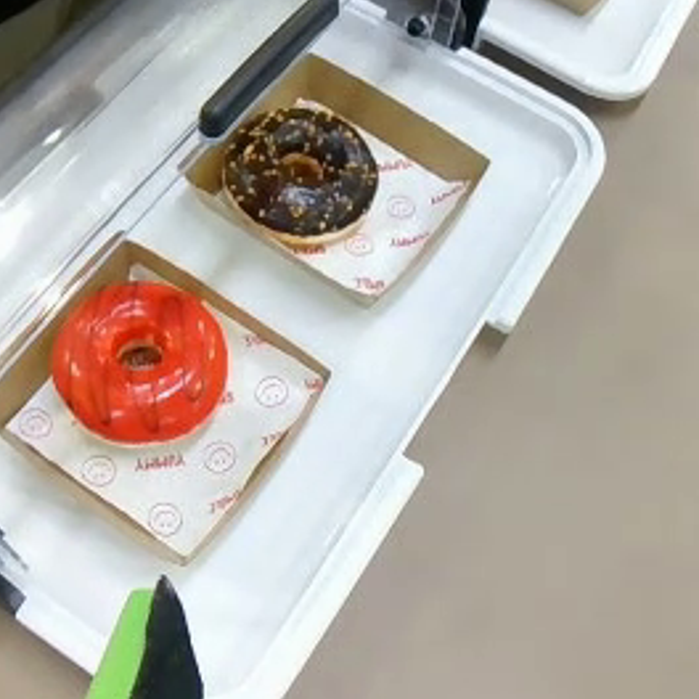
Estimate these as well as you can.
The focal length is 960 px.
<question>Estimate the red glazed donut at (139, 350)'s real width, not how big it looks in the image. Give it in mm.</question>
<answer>Close to 91mm.</answer>
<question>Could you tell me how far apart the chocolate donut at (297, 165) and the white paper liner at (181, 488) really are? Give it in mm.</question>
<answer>~204mm</answer>
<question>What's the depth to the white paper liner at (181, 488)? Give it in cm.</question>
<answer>I'd say 48.5cm.</answer>
